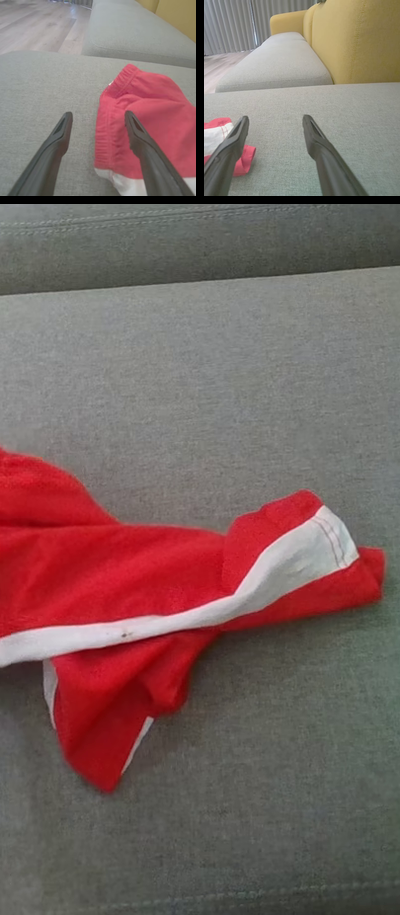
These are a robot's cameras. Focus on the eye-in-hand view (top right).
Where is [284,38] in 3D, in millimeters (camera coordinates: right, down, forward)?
(-217, -733, 1702)

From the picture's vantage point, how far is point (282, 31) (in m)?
2.585

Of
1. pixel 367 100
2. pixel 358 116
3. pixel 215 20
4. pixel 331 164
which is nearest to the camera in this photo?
pixel 331 164

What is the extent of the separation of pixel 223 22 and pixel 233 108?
388.9cm

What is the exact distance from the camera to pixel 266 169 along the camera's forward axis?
0.164m

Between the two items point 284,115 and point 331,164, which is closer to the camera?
point 331,164

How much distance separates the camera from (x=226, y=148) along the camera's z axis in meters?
0.068

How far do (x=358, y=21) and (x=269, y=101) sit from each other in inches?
14.80

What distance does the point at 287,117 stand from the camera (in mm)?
258

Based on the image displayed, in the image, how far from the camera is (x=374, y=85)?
40.4 cm

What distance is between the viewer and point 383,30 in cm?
45.8

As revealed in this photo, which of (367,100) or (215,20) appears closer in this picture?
(367,100)

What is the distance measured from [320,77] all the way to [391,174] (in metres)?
0.464

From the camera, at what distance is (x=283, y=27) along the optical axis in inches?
100.45

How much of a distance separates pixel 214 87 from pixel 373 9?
5.140 feet

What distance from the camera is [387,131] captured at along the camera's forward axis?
0.230 meters

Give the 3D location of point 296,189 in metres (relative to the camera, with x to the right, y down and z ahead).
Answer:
(-0.006, 0.105, 0.147)

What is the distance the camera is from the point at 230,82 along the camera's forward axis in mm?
577

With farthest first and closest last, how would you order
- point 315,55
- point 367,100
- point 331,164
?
1. point 315,55
2. point 367,100
3. point 331,164

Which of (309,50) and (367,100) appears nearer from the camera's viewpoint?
(367,100)

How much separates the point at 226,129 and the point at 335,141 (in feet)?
0.522

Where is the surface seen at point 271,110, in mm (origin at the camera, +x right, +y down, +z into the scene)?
(-64, 27, 280)

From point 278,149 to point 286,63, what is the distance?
552 mm
